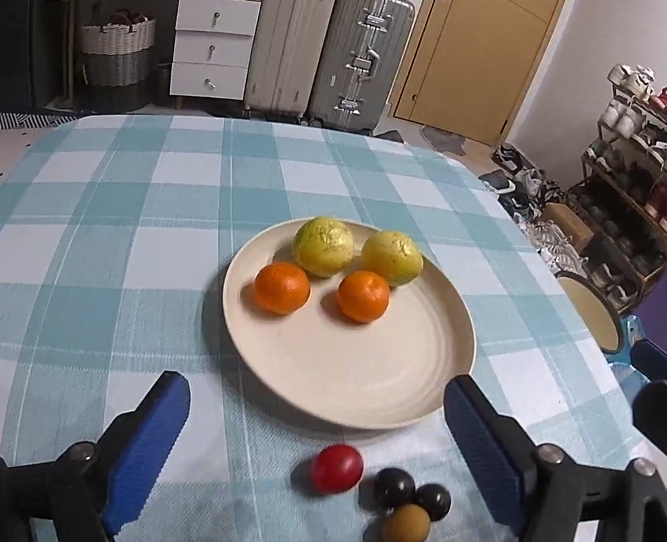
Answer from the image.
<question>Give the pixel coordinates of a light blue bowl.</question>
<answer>not in frame</answer>
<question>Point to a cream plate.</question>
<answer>(x=386, y=380)</answer>
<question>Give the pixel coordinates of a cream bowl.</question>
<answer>(x=356, y=365)</answer>
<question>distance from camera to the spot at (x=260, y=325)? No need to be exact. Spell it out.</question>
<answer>twenty-five centimetres</answer>
